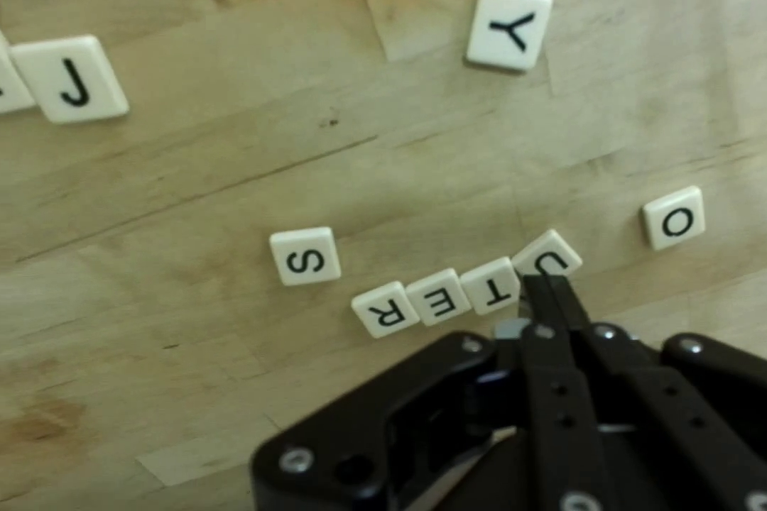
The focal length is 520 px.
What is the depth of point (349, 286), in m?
0.178
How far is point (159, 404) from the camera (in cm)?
19.8
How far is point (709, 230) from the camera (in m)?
0.186
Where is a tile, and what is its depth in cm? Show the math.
Location: (62, 64)
Endpoints: (64, 39), (75, 121)
Size in the image = √((75 − 64)² + (121 − 39)²) = 83 px
True size ≈ 1.9 cm
Distance from the camera = focal length × true size / size in the image = 520 × 1.9 / 83 = 11.9 cm
